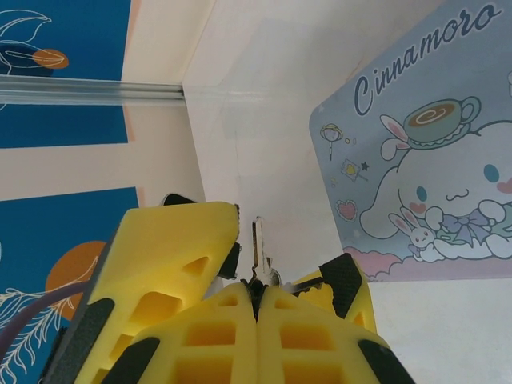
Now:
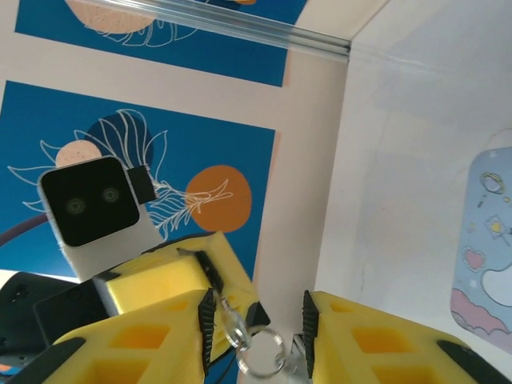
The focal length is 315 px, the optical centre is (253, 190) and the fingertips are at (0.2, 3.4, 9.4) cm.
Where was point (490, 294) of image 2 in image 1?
[372, 234]
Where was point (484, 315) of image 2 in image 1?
[377, 257]
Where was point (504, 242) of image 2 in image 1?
[362, 179]
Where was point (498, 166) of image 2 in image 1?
[329, 116]
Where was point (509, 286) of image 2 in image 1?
[383, 218]
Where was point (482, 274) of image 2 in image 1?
[359, 220]
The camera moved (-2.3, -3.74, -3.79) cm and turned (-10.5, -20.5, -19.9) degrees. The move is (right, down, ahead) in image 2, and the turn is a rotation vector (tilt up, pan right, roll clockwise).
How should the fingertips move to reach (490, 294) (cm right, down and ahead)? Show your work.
In image 1: (372, 234)
Lens distortion: small
Corrected for the turn = (372, 234) rotated by (10.5, 20.5, 19.9) degrees = (502, 247)
Disparity in y = 247 - 294 = -47 px
Pixels from centre = 247 - 190 = 57 px
Depth = (focal length * move down - pixels from centre * move ahead) / disparity = (315 * (-3.74) - 57 * (-3.79)) / (-47) = (-1178.1 - (-216.03)) / (-47) = -962.07 / (-47) = 20.5 cm
Right of the camera: about 15.6 cm
Down from the camera: about 6.8 cm
Offset = (right, down, depth) - fingertips = (15.6, 6.8, 20.5) - (0.2, 3.4, 9.4) = (15.4, 3.4, 11.1) cm
If I closed now, would that point be between the fingertips? no
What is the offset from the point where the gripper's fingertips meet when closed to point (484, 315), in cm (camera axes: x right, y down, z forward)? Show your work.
In image 1: (377, 257)
Lens distortion: small
Corrected for the turn = (377, 257) rotated by (10.5, 20.5, 19.9) degrees = (496, 274)
Disparity in y = 274 - 315 = -41 px
Pixels from centre = 274 - 190 = 84 px
Depth = (focal length * move down - pixels from centre * move ahead) / disparity = (315 * (-3.74) - 84 * (-3.79)) / (-41) = (-1178.1 - (-318.36)) / (-41) = -859.74 / (-41) = 21.0 cm
Right of the camera: about 15.6 cm
Down from the camera: about 8.4 cm
Offset = (right, down, depth) - fingertips = (15.6, 8.4, 21.0) - (0.2, 3.4, 9.4) = (15.4, 5.0, 11.6) cm
If I closed now, would that point be between the fingertips? no
